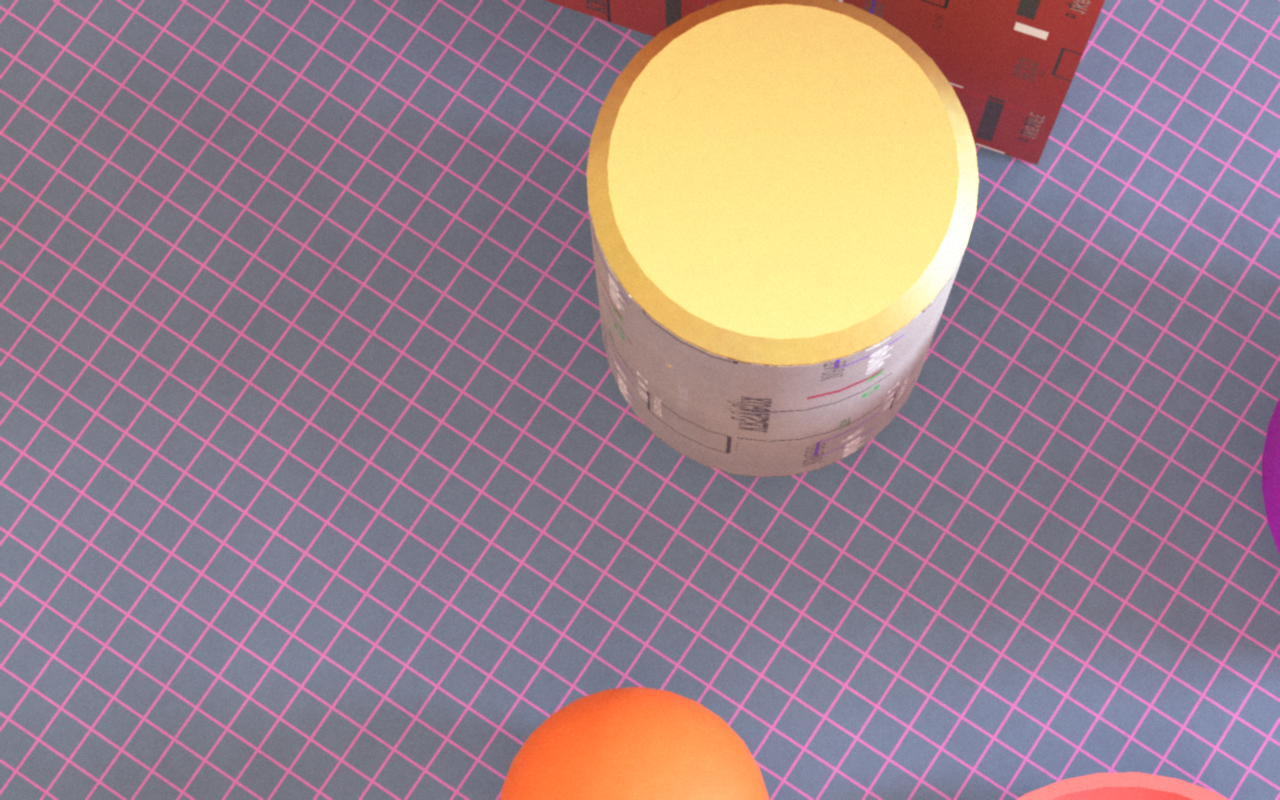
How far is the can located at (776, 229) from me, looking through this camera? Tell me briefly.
About 0.496 metres.
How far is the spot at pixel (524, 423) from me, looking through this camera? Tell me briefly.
About 0.601 metres.
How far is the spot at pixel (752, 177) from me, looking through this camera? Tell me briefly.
About 0.498 metres.
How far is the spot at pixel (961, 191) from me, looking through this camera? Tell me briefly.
About 0.498 metres.
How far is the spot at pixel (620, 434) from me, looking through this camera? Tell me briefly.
About 0.600 metres.
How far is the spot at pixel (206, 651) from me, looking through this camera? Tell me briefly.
About 0.590 metres.
